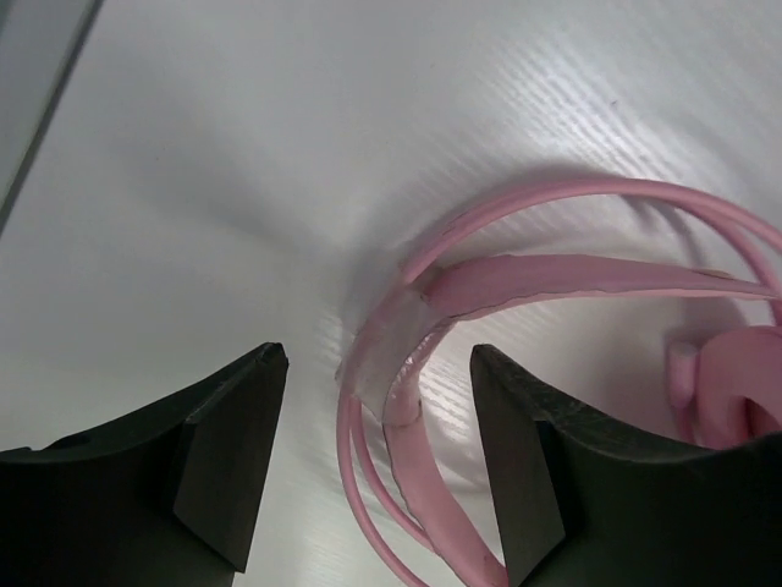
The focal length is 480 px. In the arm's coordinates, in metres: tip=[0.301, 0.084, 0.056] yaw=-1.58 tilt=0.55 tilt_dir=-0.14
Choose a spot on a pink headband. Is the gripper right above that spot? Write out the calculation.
Pink headband: pixel (395, 343)
Spot straight below the gripper: (373, 327)
Gap right in the picture ≈ 0.007 m
Gap up in the picture ≈ -0.002 m
Picture right, in the arm's axes = (cos(yaw), sin(yaw)) = (cos(-1.58), sin(-1.58)) = (-0.009, -1.000)
Picture up, in the arm's axes = (-sin(yaw), cos(yaw)) = (1.000, -0.009)
Move = gap right * picture right + gap up * picture up = 0.007 * (-0.009, -1.000) + (-0.002) * (1.000, -0.009) = (-0.002, -0.007) m
New position = tip + move = (0.301, 0.084) + (-0.002, -0.007) = (0.299, 0.077) m
Distance to move = sqrt((-0.002)^2 + (-0.007)^2) = 0.007 m
Lined up (within 0.02 m)? 0.007 < 0.02, so yes
